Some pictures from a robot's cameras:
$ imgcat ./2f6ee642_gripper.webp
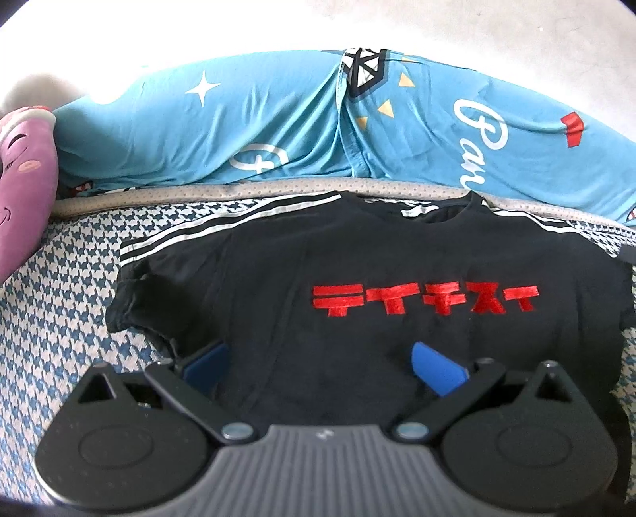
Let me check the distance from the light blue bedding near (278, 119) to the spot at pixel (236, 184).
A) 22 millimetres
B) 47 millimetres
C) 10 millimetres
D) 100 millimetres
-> D
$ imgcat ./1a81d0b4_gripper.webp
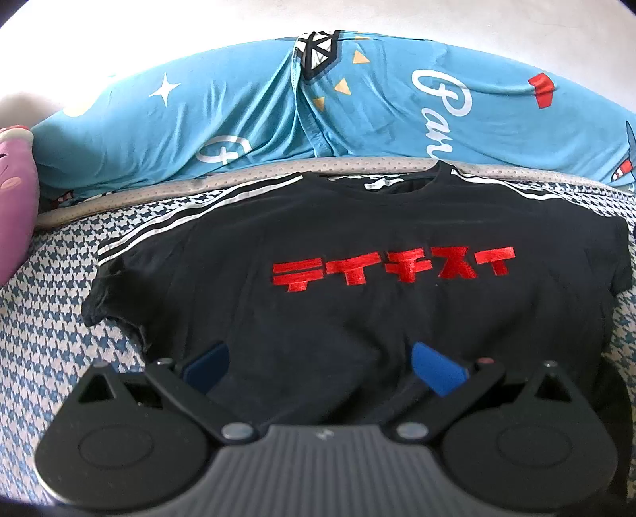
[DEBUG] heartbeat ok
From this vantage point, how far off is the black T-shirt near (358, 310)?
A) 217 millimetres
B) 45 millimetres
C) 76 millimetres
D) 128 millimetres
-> A
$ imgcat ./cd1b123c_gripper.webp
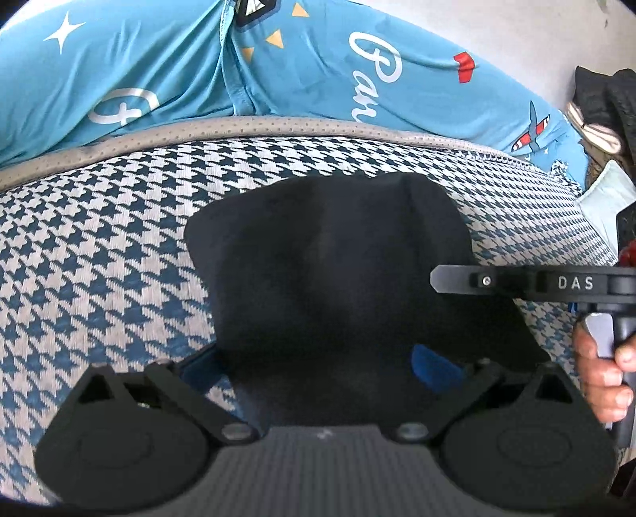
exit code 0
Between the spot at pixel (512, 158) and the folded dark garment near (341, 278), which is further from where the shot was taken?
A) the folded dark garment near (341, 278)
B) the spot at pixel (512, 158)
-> B
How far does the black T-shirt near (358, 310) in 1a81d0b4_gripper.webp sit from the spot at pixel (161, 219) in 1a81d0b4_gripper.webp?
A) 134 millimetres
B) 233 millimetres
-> B
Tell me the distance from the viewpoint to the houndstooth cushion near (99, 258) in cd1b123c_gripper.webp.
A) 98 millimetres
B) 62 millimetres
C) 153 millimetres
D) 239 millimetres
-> C
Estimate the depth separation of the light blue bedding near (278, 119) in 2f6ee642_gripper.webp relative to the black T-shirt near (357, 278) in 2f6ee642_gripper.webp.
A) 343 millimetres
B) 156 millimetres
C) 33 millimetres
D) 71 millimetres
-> D
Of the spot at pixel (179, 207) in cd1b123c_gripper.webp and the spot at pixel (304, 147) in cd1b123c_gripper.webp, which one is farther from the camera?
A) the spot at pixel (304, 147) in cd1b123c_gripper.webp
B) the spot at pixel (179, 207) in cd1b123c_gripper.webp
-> A
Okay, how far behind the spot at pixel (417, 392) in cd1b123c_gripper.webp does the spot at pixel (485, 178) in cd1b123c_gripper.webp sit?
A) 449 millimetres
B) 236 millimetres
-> B
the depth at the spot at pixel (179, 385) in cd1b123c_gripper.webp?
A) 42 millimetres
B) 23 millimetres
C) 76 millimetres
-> C
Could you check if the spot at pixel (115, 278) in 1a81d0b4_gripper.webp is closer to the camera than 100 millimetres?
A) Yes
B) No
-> B
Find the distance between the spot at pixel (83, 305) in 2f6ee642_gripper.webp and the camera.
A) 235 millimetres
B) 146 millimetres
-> A
